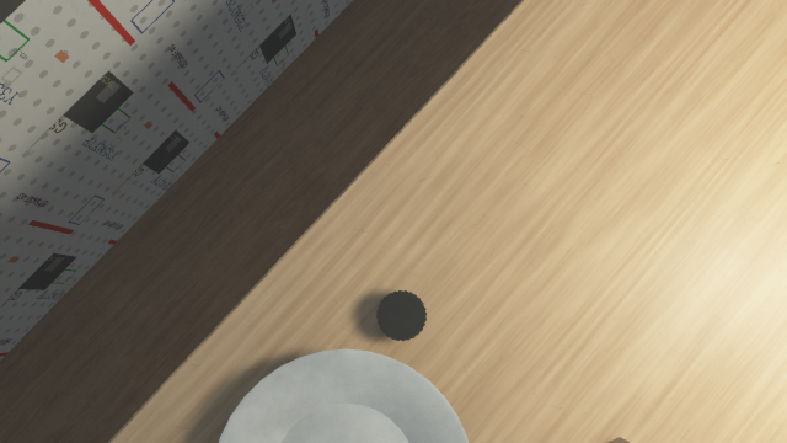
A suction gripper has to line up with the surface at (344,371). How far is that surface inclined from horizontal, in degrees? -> 20
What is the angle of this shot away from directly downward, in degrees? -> 7
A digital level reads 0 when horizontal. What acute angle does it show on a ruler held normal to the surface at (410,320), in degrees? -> 90
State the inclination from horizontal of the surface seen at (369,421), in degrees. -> 0
